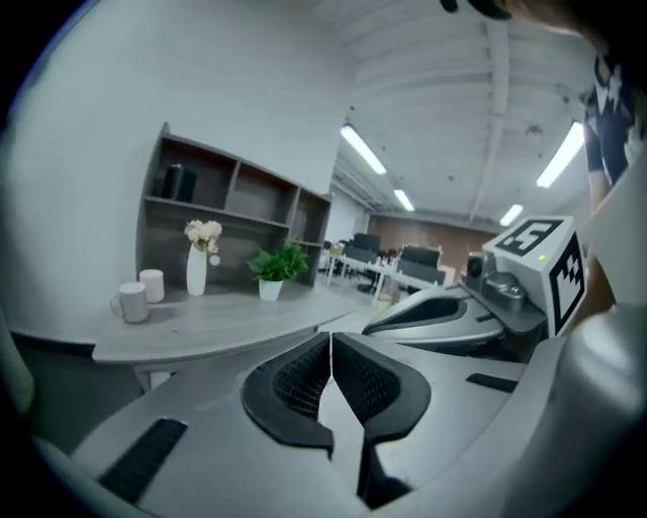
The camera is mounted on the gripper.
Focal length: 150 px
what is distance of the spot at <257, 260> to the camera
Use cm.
62.1 cm
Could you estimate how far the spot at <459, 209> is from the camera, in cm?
364.4 cm
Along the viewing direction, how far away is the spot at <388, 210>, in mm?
5347 mm
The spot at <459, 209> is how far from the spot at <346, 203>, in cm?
368.5 cm
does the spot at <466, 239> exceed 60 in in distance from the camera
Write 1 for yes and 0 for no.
1
